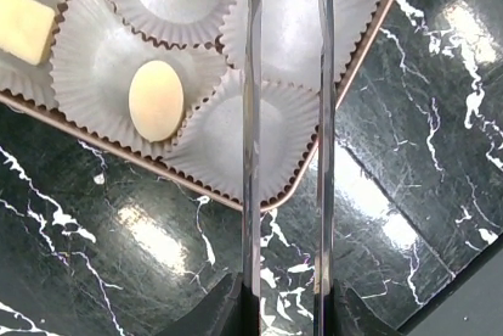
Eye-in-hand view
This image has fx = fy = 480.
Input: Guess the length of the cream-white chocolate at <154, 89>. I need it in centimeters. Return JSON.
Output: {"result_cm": 3.9}
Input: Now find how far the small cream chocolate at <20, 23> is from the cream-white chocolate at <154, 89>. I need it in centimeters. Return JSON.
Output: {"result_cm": 6.5}
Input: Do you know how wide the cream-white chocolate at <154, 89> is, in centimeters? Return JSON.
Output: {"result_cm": 2.7}
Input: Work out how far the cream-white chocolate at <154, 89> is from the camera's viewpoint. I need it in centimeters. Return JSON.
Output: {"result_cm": 23.5}
